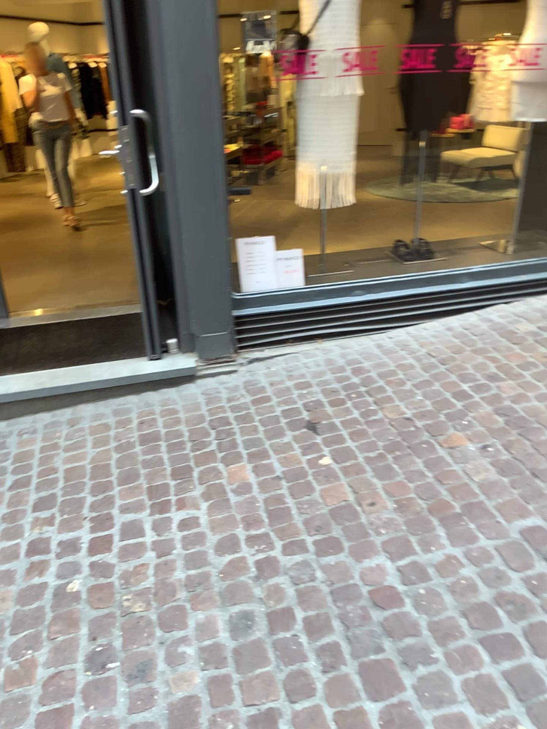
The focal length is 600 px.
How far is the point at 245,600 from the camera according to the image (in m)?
1.91

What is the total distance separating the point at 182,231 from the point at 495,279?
6.51ft

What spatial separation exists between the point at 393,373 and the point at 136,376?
1329 millimetres

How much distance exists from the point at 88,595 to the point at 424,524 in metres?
1.16

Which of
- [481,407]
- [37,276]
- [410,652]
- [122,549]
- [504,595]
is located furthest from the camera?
[37,276]

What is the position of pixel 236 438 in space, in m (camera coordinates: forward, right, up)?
(2.70, -0.16, -0.37)

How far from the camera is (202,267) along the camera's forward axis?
3.07 meters

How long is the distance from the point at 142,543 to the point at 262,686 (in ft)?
2.36

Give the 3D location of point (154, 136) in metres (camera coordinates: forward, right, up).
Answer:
(2.84, -0.56, 1.04)

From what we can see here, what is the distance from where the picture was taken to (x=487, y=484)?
2.26 metres

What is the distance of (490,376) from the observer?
9.55 ft

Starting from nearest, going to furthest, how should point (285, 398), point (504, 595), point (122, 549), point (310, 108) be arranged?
point (504, 595)
point (122, 549)
point (285, 398)
point (310, 108)

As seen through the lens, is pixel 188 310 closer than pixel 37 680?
No

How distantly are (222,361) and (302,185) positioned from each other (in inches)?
43.5

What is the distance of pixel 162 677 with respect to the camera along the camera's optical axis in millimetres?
1696

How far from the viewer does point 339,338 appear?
348cm

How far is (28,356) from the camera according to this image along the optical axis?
3.35 metres

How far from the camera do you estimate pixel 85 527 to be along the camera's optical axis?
2.27m

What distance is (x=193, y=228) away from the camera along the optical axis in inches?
117

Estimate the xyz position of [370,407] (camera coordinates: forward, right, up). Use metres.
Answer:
(2.82, 0.46, -0.24)

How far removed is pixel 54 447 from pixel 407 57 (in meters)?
2.77

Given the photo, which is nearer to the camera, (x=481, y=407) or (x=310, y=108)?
(x=481, y=407)

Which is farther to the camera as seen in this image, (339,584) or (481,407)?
(481,407)
